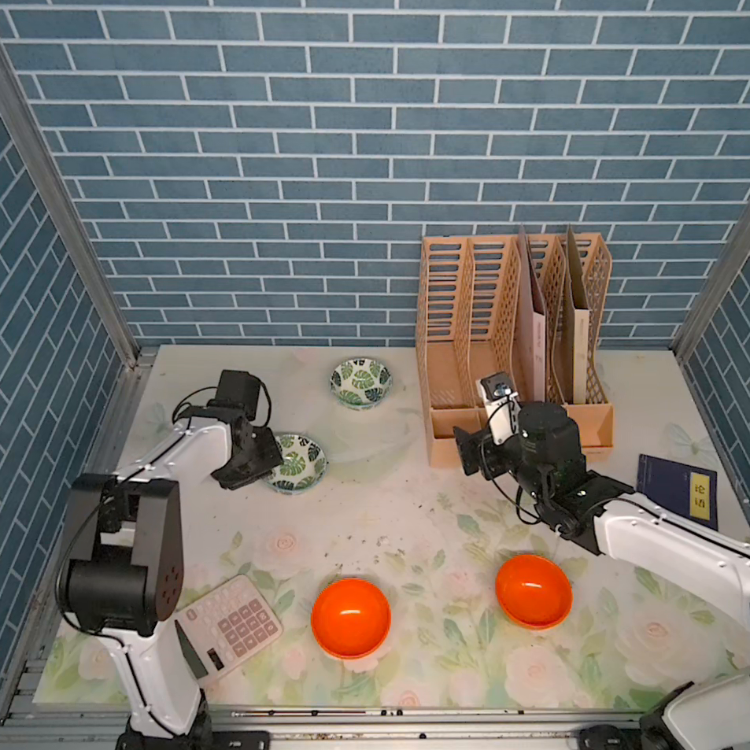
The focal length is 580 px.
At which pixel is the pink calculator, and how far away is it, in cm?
(222, 626), 84.7 cm
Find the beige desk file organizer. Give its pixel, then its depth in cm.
(492, 307), 116.7 cm
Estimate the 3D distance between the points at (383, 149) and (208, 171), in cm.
29.3
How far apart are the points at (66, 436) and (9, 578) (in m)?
0.262
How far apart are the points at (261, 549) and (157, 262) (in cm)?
57.7
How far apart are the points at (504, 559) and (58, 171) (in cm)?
96.8
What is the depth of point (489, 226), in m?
1.043
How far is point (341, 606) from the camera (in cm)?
84.4
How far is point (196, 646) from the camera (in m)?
0.817
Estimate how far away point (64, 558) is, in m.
0.506
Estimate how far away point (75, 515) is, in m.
0.512
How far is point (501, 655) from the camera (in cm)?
84.2
